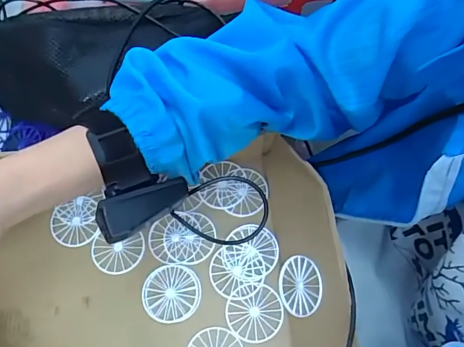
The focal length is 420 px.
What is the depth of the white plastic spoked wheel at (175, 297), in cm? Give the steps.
Endpoints: (141, 294), (201, 294)
Actual size: about 5.5 cm
Apparent size = 201 - 141 = 60 px
Depth = focal length * actual size / apparent size = 420 * 5.5 / 60 = 38.5 cm
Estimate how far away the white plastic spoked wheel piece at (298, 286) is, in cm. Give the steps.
Endpoints: (300, 255), (300, 318)
Actual size: about 5.5 cm
Apparent size = 318 - 255 = 63 px
Depth = focal length * actual size / apparent size = 420 * 5.5 / 63 = 36.7 cm
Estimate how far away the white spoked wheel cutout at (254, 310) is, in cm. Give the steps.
Endpoints: (228, 327), (282, 303)
Actual size: about 5.2 cm
Apparent size = sqrt((282 - 228)^2 + (327 - 303)^2) = 59 px
Depth = focal length * actual size / apparent size = 420 * 5.2 / 59 = 37.0 cm
